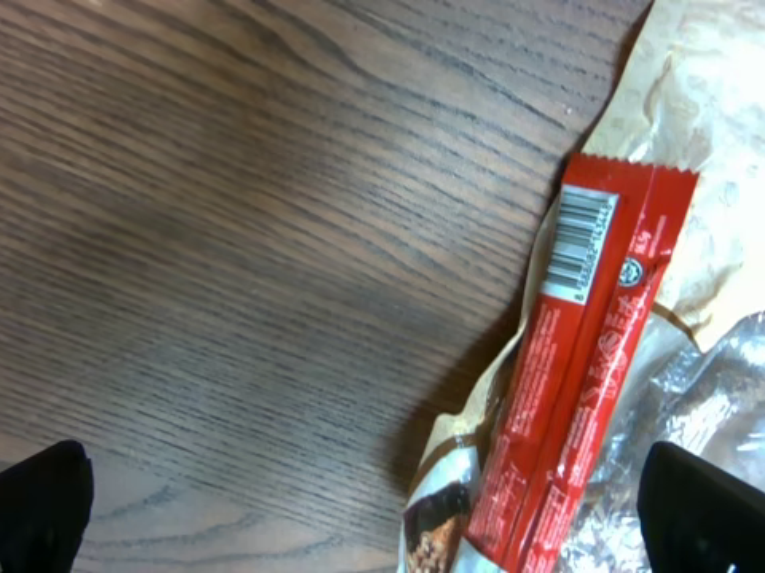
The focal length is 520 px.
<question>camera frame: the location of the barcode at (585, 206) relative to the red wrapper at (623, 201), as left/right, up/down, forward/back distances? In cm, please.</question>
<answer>0.9cm to the left, 0.1cm down, 0.5cm forward.</answer>
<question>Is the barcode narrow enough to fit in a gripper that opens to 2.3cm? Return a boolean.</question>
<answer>True</answer>
